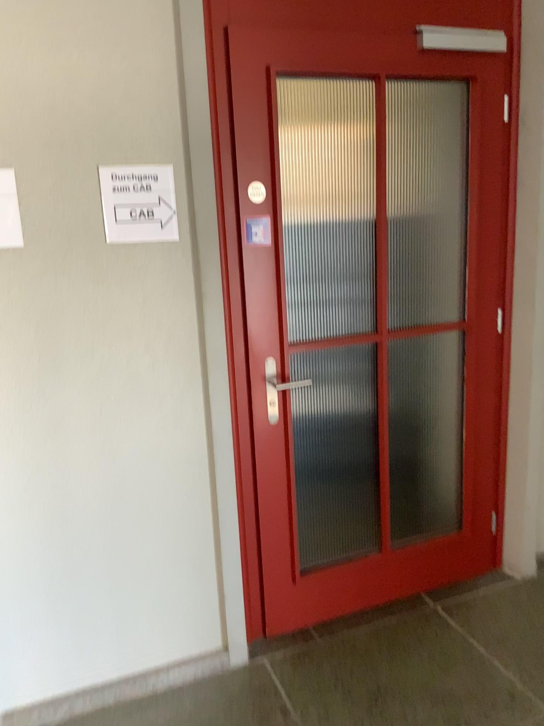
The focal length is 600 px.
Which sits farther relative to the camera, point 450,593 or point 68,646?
point 450,593

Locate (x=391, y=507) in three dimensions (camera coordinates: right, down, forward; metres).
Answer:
(0.47, 0.60, 2.38)

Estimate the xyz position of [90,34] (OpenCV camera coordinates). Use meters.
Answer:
(-0.49, -0.87, 1.64)

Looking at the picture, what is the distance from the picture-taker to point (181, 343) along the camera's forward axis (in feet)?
6.21

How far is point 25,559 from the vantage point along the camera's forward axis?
6.08 feet

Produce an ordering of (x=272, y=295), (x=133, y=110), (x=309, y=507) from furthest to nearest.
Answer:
(x=309, y=507), (x=272, y=295), (x=133, y=110)

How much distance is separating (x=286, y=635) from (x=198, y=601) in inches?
16.0

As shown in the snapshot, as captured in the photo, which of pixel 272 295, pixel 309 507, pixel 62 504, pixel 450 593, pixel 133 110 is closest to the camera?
pixel 133 110

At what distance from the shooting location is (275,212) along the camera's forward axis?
1966mm

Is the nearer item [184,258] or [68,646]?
[184,258]

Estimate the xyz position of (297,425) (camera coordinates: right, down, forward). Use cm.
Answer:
(10, 25, 217)

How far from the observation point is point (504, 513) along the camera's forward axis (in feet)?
8.45

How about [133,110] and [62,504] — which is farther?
[62,504]

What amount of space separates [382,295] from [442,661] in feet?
4.27

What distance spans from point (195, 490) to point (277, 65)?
140 cm

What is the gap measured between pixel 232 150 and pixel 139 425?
3.01 feet

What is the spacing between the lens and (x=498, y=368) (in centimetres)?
244

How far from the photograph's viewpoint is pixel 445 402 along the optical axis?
271 cm

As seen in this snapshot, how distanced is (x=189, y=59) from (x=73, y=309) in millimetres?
789

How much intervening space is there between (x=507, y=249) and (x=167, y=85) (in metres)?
1.40

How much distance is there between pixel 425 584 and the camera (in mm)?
2500

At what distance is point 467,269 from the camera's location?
8.00 ft

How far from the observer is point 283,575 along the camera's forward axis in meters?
2.26
